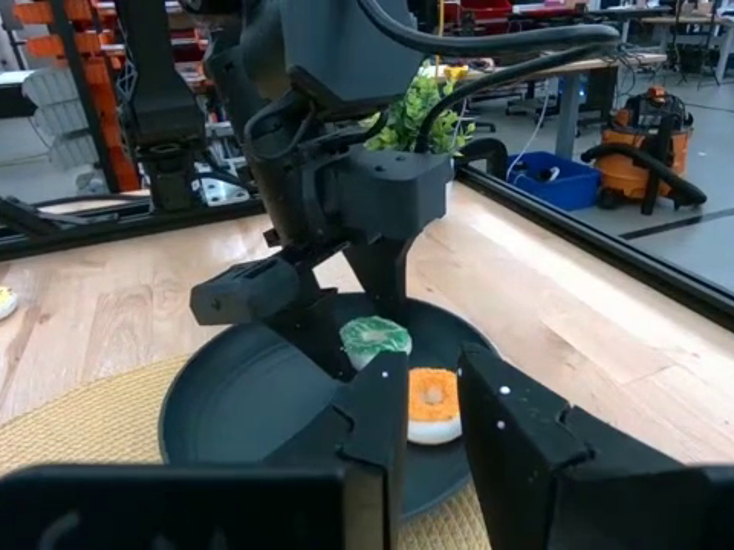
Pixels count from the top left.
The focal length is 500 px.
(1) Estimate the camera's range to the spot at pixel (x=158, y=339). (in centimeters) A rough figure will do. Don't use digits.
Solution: Thirty-eight centimetres.
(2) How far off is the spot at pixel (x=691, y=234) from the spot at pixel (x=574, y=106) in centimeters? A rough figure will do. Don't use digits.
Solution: One hundred seven centimetres.
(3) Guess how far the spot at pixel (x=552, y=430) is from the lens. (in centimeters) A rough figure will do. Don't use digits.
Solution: Seven centimetres.
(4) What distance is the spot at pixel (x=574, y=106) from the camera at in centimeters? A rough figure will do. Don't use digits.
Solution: Two hundred eighty-eight centimetres.
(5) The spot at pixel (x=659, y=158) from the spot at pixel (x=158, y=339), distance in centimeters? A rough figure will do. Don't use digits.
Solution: Two hundred sixty-six centimetres.
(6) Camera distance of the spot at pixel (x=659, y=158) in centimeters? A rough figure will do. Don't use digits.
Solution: Two hundred forty centimetres.
